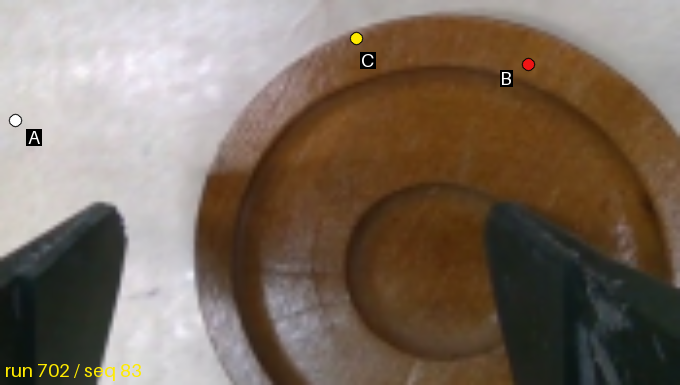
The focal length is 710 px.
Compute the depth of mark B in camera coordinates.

14.4 cm

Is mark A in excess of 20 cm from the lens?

no

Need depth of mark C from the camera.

15.0 cm

